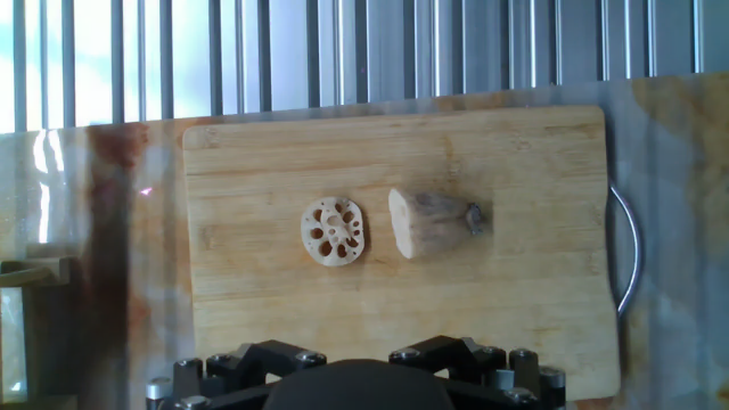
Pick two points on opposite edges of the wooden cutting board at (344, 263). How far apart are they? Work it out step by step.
Real size ≈ 32.8 cm
Endpoints: (193, 272), (605, 250)
Size in the image = √((605 − 193)² + (272 − 250)²) = 413 px
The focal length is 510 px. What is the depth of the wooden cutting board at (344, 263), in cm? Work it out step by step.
Distance = focal length × real size ÷ size in the image = 510 × 32.8 ÷ 413 = 40.5 cm
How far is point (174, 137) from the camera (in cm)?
42.4
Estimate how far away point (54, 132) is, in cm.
42.3
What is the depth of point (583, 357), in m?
0.413
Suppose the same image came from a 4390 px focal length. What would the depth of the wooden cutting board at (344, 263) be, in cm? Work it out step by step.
Distance = focal length × real size ÷ size in the image = 4390 × 32.8 ÷ 413 = 348.6 cm
